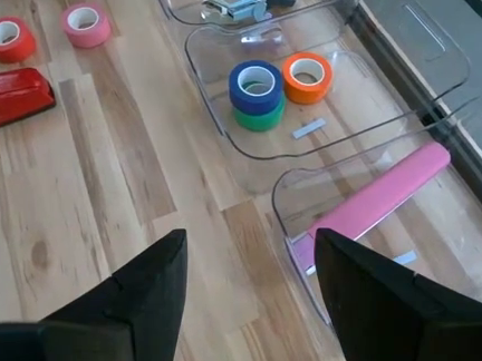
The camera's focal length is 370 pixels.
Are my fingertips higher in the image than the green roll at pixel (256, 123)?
no
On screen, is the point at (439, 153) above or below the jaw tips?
above
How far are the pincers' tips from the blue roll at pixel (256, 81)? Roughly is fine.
approx. 13 inches
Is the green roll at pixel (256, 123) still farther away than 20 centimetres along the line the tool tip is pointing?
yes
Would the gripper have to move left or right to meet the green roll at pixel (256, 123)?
right
